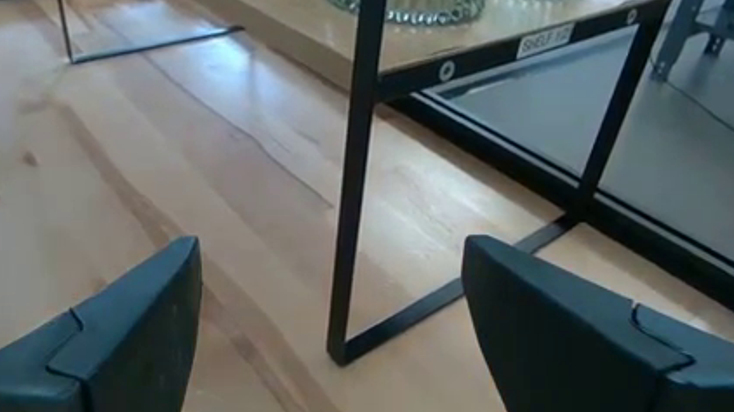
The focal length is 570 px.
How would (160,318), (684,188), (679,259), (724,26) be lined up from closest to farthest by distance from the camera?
(160,318) < (679,259) < (684,188) < (724,26)

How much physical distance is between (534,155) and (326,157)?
0.483ft

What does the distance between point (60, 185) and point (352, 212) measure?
0.238 m

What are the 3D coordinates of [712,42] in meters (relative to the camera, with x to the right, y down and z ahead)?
(1.651, -0.794, 2.912)

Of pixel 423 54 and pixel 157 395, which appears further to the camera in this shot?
pixel 423 54

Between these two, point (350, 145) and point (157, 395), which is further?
point (350, 145)

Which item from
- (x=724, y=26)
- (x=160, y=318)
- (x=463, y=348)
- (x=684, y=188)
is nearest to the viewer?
(x=160, y=318)

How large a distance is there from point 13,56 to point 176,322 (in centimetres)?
52.8

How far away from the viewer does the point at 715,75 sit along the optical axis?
2712 mm

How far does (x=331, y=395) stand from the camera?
25.7 cm

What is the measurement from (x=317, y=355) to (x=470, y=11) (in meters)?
0.169

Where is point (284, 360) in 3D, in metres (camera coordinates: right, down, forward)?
(-0.040, 0.073, 0.268)

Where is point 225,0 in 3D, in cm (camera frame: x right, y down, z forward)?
(-6.2, -9.0, 23.8)

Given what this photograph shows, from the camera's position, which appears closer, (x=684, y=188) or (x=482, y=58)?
(x=482, y=58)

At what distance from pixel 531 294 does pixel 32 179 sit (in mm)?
358

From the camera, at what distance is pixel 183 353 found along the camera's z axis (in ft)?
0.296

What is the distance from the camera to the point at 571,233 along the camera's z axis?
1.222ft

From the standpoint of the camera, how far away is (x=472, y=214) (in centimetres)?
37.6

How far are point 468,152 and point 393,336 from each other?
0.629 ft

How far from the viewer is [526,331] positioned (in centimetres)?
8.9

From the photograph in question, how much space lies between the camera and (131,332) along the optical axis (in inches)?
2.65

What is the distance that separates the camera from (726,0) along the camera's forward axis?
2667 millimetres

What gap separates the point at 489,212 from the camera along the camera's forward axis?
1.247 feet
